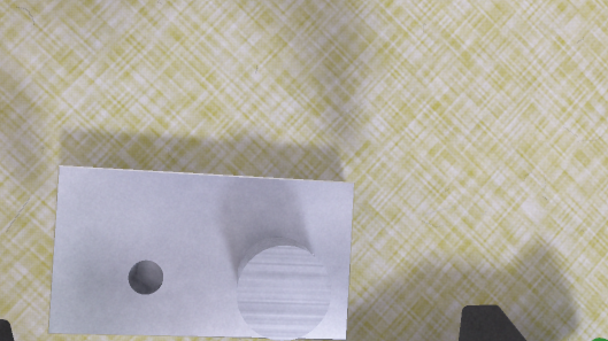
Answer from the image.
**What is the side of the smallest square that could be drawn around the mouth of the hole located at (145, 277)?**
Around 0.01m.

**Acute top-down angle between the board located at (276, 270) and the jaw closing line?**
Around 5°.

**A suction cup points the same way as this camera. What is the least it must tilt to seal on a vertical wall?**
Around 82°.

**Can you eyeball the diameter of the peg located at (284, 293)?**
Around 0.03m.

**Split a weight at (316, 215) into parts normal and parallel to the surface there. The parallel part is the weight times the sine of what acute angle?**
Around 0°.

